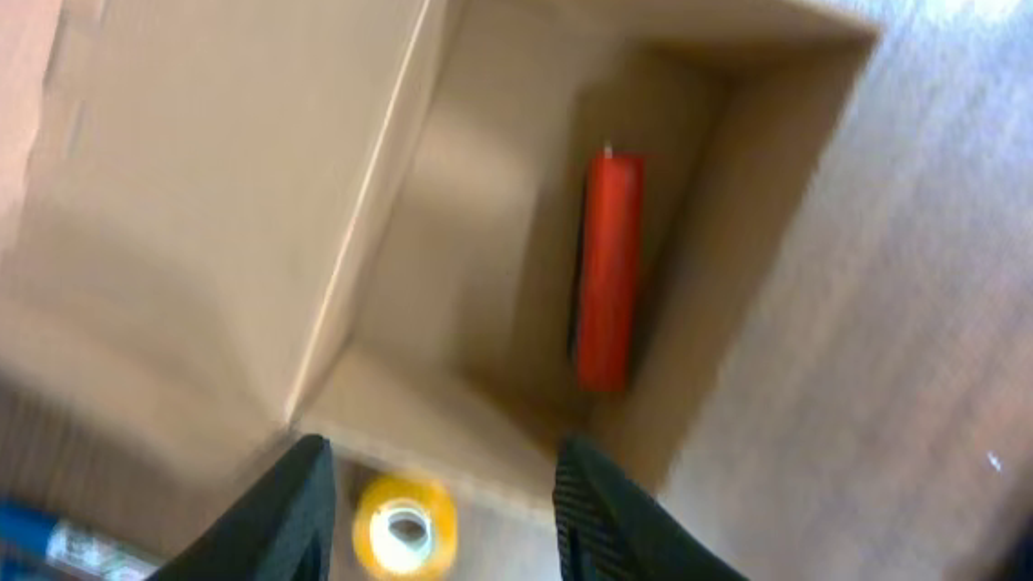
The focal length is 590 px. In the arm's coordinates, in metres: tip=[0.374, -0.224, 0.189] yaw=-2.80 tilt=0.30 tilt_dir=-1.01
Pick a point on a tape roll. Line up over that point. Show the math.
Tape roll: pixel (407, 514)
Spot straight below the gripper: (476, 257)
Offset right in the image ≈ -0.034 m
Offset up in the image ≈ -0.133 m
Image right, in the arm's axes = (cos(yaw), sin(yaw)) = (cos(-2.80), sin(-2.80)) = (-0.942, -0.335)
Image up, in the arm's axes = (-sin(yaw), cos(yaw)) = (0.335, -0.942)
Move = offset right · image right + offset up · image up = -0.034 · (-0.942, -0.335) + (-0.133) · (0.335, -0.942) = (-0.013, 0.137) m
Goal = tip + move = (0.374, -0.224) + (-0.013, 0.137) = (0.361, -0.087) m
Length of the move = √((-0.013)² + 0.137²) = 0.138 m
Lined up to begin with (within 0.02 m)? 0.138 ≥ 0.02, so no
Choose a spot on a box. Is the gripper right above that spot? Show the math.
Box: pixel (277, 261)
Spot straight below the gripper: (476, 257)
Offset right in the image ≈ -0.065 m
Offset up in the image ≈ 0.015 m
Image right, in the arm's axes = (cos(yaw), sin(yaw)) = (cos(-2.80), sin(-2.80)) = (-0.942, -0.335)
Image up, in the arm's axes = (-sin(yaw), cos(yaw)) = (0.335, -0.942)
Move = offset right · image right + offset up · image up = -0.065 · (-0.942, -0.335) + 0.015 · (0.335, -0.942) = (0.066, 0.008) m
Goal = tip + move = (0.374, -0.224) + (0.066, 0.008) = (0.440, -0.216) m
Length of the move = √(0.066² + 0.008²) = 0.066 m
Lined up (within 0.02 m)? 0.066 ≥ 0.02, so no
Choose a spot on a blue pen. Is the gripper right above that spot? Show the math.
Blue pen: pixel (68, 545)
Spot straight below the gripper: (476, 257)
Offset right in the image ≈ -0.220 m
Offset up in the image ≈ -0.163 m
Image right, in the arm's axes = (cos(yaw), sin(yaw)) = (cos(-2.80), sin(-2.80)) = (-0.942, -0.335)
Image up, in the arm's axes = (-sin(yaw), cos(yaw)) = (0.335, -0.942)
Move = offset right · image right + offset up · image up = -0.220 · (-0.942, -0.335) + (-0.163) · (0.335, -0.942) = (0.153, 0.227) m
Goal = tip + move = (0.374, -0.224) + (0.153, 0.227) = (0.527, 0.003) m
Length of the move = √(0.153² + 0.227²) = 0.274 m
Lined up (within 0.02 m)? 0.274 ≥ 0.02, so no
